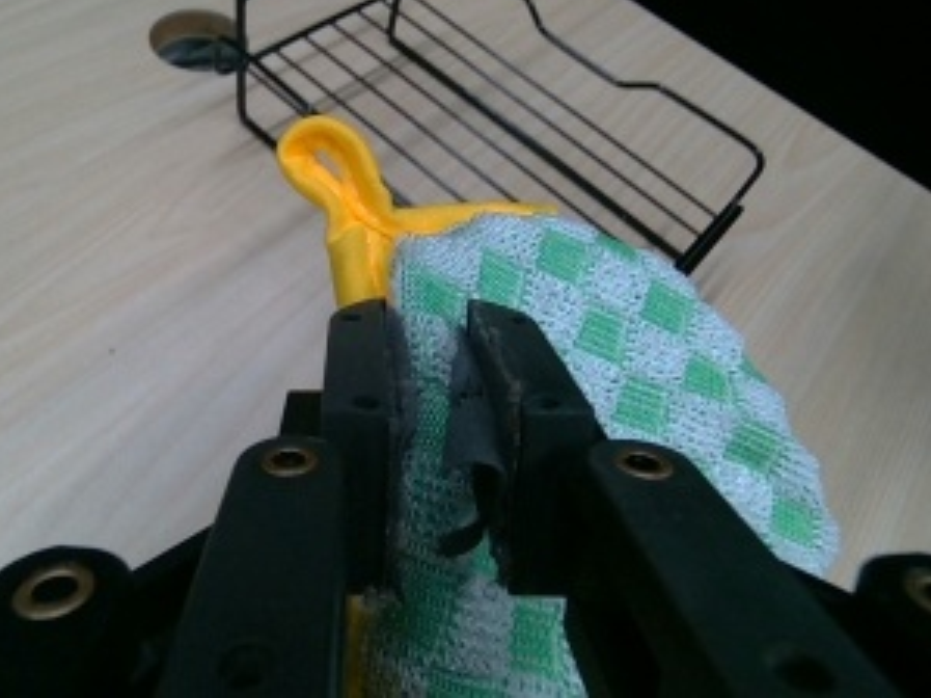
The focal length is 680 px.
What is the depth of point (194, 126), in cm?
31.2
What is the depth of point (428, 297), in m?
0.115
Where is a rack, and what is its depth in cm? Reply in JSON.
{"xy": [493, 113], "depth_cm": 35.1}
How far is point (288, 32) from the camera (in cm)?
35.8
